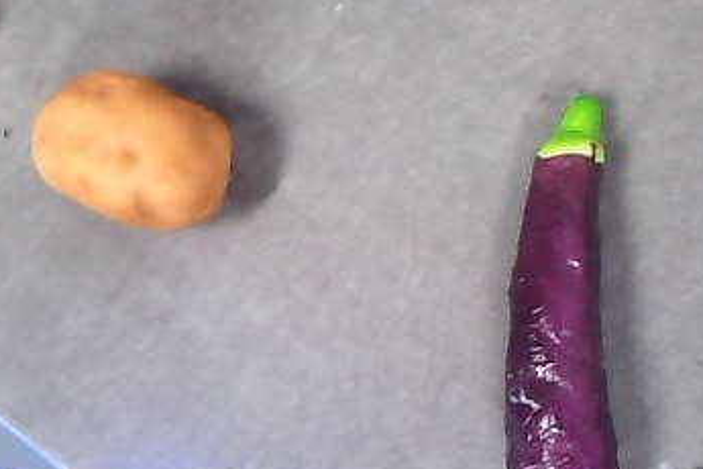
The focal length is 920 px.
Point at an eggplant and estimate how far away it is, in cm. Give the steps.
Location: (561, 331)
Edges: (510, 320), (600, 316)
Apparent size = √((600 − 510)² + (320 − 316)²) = 90 px
Actual size ≈ 3.3 cm
Depth = focal length × actual size ÷ apparent size = 920 × 3.3 ÷ 90 = 33.7 cm
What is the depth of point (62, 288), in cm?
43.7
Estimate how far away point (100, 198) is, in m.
0.382
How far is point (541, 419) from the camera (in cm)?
33.8
